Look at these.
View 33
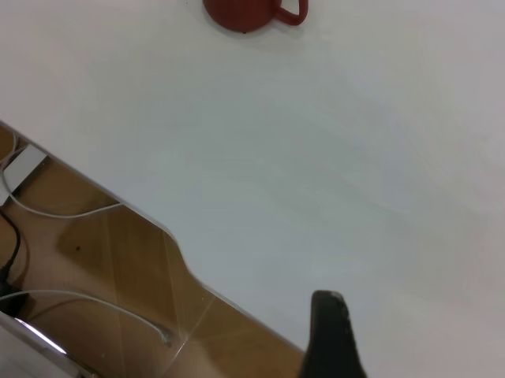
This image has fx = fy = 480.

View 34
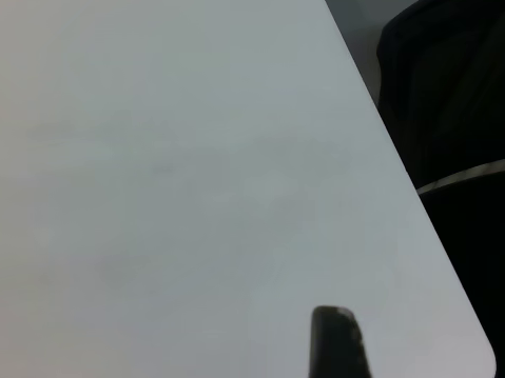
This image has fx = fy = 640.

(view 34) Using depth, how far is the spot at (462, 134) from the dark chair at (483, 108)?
1.5 inches

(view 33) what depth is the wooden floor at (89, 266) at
Approximately 51.2 inches.

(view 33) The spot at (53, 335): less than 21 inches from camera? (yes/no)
no

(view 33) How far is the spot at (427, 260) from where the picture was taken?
Its depth is about 18.6 inches.

